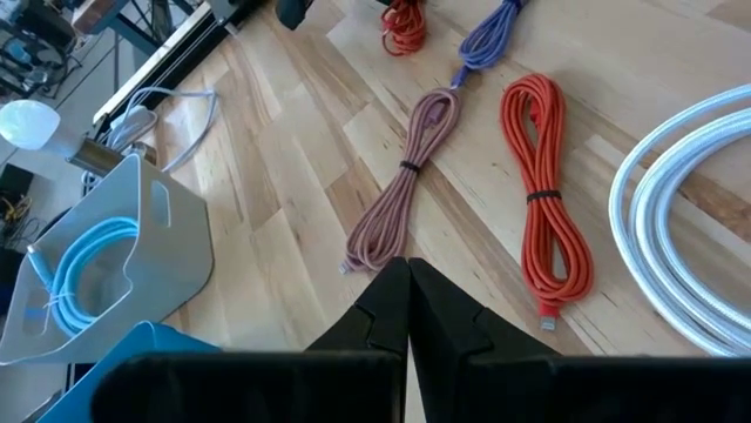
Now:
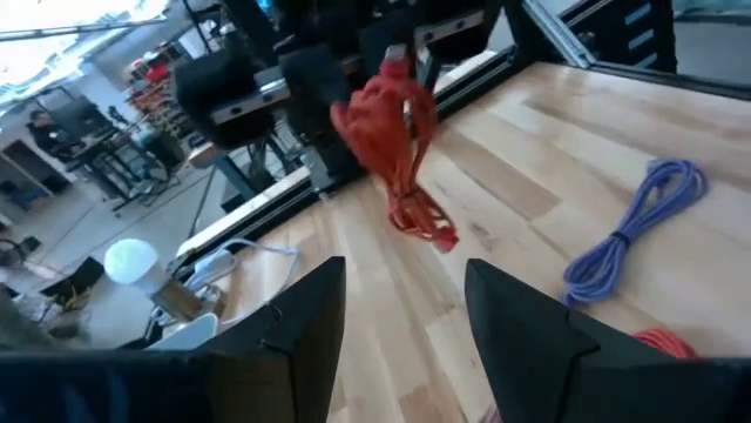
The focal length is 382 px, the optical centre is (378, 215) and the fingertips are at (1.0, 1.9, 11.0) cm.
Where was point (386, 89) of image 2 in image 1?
out of view
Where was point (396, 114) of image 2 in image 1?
out of view
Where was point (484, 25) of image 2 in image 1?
out of view
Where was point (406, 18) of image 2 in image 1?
out of view
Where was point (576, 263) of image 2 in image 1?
[471, 36]
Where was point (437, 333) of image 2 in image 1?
[353, 128]
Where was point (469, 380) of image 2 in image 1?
[381, 158]
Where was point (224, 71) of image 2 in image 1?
out of view
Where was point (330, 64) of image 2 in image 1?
out of view
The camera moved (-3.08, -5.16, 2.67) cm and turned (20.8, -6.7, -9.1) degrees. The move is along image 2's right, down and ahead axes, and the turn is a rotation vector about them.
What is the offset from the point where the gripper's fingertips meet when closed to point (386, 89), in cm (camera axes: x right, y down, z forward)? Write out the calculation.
In image 1: out of view, so can't triangulate
Estimated depth: about 13.6 cm
Right of the camera = (x - centre x) * depth / focal length = (386 - 378) * 13.6 / 382 = 0.3 cm
Down from the camera = (y - centre y) * depth / focal length = (89 - 215) * 13.6 / 382 = -4.5 cm
Offset = (right, down, depth) - fingertips = (0.3, -4.5, 13.6) - (1.0, 1.9, 11.0) = (-0.7, -6.4, 2.6) cm
Between the fingers? no
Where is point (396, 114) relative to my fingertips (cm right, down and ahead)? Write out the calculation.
In image 1: out of view, so can't triangulate
Estimated depth: about 13.8 cm
Right of the camera = (x - centre x) * depth / focal length = (396 - 378) * 13.8 / 382 = 0.7 cm
Down from the camera = (y - centre y) * depth / focal length = (114 - 215) * 13.8 / 382 = -3.6 cm
Offset = (right, down, depth) - fingertips = (0.7, -3.6, 13.8) - (1.0, 1.9, 11.0) = (-0.3, -5.5, 2.8) cm
Between the fingers? no
